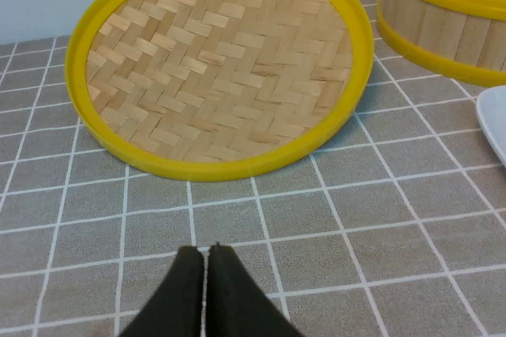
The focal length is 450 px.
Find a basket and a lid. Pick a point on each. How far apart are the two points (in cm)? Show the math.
Basket: at (437, 31), depth ≈ 38.7 cm
Lid: at (218, 77), depth ≈ 38.5 cm
Gap in the image plane ≈ 19.1 cm
Depth gap = 38.7 - 38.5 = 0.2 cm
Distance = sqrt(gap in the image plane^2 + depth gap^2) = sqrt(19.1^2 + 0.2^2) = 19.1 cm
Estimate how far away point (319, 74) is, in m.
0.377
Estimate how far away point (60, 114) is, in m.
0.414
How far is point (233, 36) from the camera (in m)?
0.407
